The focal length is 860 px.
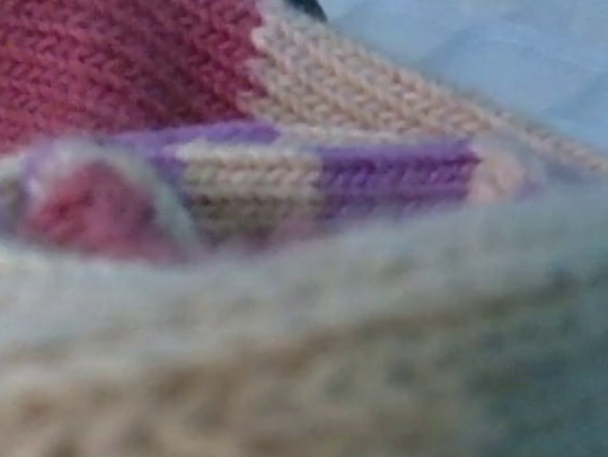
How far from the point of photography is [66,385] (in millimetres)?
39

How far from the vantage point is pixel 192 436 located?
0.134 feet

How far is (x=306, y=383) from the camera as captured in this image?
42 mm

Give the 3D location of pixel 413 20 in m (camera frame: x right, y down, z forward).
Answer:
(0.055, -0.105, 0.469)

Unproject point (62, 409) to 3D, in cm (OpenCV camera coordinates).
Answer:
(-1.1, 0.9, 3.9)

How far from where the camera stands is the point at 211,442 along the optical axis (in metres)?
0.04

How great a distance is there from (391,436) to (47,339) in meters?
0.02

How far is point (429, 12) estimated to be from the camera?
473mm

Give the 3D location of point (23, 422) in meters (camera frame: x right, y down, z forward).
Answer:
(-0.013, 0.009, 0.039)

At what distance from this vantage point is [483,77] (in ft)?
1.35

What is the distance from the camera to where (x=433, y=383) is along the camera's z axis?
0.04m

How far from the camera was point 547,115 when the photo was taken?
37.3cm

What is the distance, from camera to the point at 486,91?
15.78 inches
